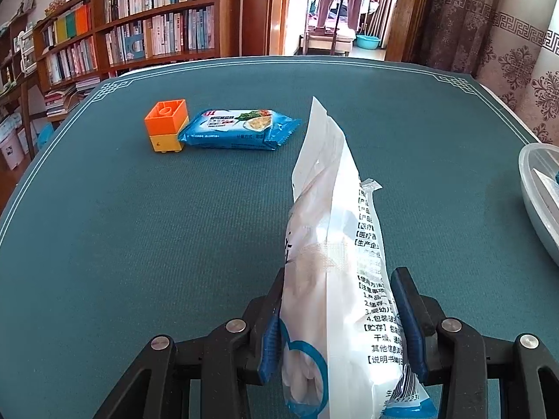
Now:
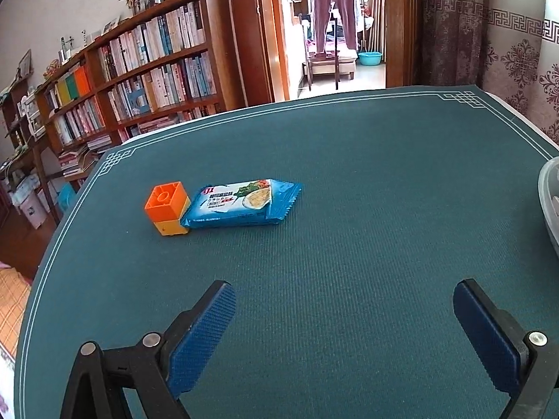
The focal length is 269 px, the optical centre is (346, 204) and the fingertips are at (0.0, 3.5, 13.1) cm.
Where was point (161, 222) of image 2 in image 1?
[157, 135]
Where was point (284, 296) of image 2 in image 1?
[273, 212]
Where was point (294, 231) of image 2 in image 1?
[288, 159]
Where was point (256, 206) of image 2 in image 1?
[257, 128]
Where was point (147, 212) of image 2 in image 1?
[146, 124]
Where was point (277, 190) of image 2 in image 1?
[278, 120]
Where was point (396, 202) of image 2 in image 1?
[385, 152]
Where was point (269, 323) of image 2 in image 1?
[256, 235]
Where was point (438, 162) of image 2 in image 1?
[428, 128]
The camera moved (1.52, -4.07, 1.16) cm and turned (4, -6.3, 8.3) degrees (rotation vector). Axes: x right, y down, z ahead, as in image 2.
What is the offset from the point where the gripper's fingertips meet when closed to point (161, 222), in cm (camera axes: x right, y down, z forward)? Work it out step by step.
Same point in image 1: (157, 135)
Lens distortion: too large to triangulate
Depth ≈ 20.6 cm
Right of the camera ≈ -17.1 cm
Down from the camera ≈ 1.6 cm
Offset = (right, down, depth) - fingertips = (-17.1, 1.6, 20.6) - (0.0, 3.5, 13.1) = (-17.1, -1.9, 7.5) cm
If I closed now, would that point be between the fingertips? no
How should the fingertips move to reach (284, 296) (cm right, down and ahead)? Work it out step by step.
Same point in image 1: (273, 212)
Lens distortion: too large to triangulate
Depth ≈ 18.1 cm
Right of the camera ≈ -4.4 cm
Down from the camera ≈ 6.6 cm
Offset = (right, down, depth) - fingertips = (-4.4, 6.6, 18.1) - (0.0, 3.5, 13.1) = (-4.4, 3.1, 5.0) cm
If I closed now, would that point be between the fingertips? no
